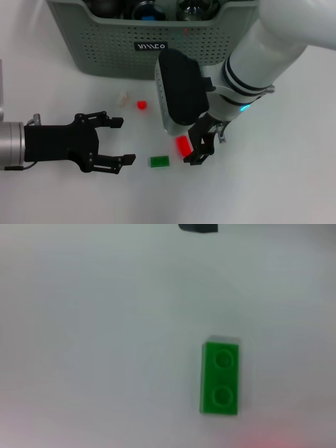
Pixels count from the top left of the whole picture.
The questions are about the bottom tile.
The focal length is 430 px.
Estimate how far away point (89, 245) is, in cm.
21.5
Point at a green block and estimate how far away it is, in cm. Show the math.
Location: (221, 378)
Endpoints: (218, 414), (221, 336)
Size in pixels = sqrt((221 - 218)^2 + (414 - 336)^2) = 78 px
Physical size: about 3.6 cm
Depth = focal length * physical size / size in pixels = 430 * 3.6 / 78 = 19.8 cm
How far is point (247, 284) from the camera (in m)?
0.215
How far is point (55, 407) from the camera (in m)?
0.193
